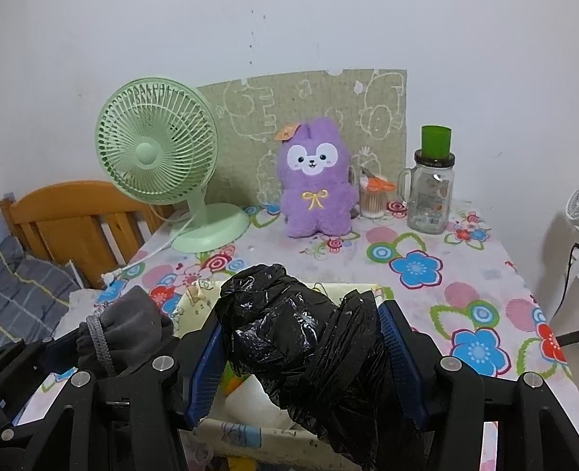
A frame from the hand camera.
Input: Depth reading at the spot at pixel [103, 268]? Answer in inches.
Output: 33.4 inches
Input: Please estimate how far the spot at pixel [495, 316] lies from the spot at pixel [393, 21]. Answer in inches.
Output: 20.6 inches
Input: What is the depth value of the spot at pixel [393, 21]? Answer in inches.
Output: 16.4 inches
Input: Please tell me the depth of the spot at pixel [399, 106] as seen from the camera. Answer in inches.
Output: 19.9 inches
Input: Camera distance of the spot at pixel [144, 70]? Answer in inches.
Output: 20.9 inches
